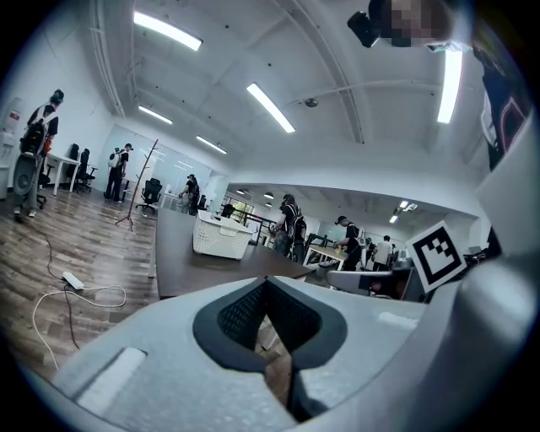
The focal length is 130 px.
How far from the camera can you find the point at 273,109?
188.0 cm

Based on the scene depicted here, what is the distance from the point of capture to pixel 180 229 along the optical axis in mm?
693

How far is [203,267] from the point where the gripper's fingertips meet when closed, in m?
0.391

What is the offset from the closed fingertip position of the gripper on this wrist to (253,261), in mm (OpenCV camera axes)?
(-78, 192, 515)

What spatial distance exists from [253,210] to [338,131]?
418.2 centimetres

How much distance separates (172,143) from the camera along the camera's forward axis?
3.736 m

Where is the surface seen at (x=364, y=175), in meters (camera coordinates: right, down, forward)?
(2.130, -0.857, 2.357)

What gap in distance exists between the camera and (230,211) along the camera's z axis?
474.0cm

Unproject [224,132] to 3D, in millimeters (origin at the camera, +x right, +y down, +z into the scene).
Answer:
(-1696, -3222, 4381)

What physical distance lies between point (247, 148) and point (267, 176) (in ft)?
5.948

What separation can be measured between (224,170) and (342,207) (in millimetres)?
5025

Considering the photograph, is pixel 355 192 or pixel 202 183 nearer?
pixel 355 192

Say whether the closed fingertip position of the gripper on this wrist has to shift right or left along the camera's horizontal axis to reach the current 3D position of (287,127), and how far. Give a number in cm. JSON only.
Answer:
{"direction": "right", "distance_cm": 39.3}

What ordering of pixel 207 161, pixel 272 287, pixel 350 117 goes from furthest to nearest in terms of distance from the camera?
pixel 207 161, pixel 350 117, pixel 272 287

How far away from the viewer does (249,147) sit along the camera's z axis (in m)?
4.826

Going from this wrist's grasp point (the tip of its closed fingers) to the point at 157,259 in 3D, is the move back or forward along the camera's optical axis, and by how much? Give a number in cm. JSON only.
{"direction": "forward", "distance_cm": 20.2}

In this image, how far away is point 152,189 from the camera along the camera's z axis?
2.948m

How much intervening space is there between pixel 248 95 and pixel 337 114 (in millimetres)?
2198

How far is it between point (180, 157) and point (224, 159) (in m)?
1.833

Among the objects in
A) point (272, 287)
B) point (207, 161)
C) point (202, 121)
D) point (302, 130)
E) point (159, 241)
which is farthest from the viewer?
point (207, 161)

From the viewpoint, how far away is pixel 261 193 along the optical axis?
5382mm

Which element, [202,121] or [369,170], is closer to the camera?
[369,170]

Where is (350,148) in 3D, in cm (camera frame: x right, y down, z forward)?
(205.0, -160.3, 262.1)

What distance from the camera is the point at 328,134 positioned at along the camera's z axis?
2.867 m

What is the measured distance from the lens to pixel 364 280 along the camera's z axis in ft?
0.451

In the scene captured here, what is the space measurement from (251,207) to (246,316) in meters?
5.521

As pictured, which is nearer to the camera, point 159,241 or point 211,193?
point 159,241
